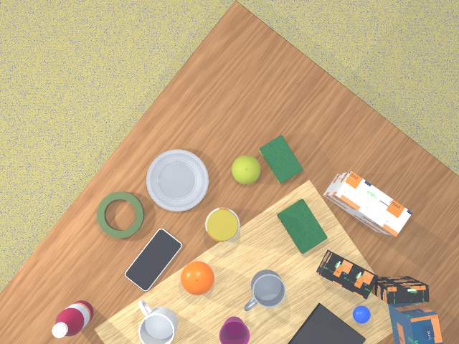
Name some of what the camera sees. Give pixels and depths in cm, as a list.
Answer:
- sponge [302,226]: 171.5 cm

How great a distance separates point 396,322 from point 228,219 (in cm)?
46.2

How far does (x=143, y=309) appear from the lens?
1644 millimetres

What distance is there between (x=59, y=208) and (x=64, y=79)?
43.3 cm

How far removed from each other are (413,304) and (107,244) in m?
0.741

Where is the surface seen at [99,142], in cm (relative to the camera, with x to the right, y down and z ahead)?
(-43.6, -9.7, 239.8)

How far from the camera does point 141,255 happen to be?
5.687 feet

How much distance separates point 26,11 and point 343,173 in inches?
52.62

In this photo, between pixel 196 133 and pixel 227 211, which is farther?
pixel 196 133

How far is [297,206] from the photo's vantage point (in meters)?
1.717

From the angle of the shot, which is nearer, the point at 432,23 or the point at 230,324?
the point at 230,324

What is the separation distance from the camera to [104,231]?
5.640 ft

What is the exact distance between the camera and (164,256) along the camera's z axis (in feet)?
5.687

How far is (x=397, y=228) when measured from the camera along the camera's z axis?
1.538 meters

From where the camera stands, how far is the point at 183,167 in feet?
5.725

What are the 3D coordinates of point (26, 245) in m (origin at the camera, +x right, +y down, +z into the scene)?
(-0.677, 0.245, 2.386)

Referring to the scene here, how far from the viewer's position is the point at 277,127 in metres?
1.753

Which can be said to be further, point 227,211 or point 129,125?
point 129,125
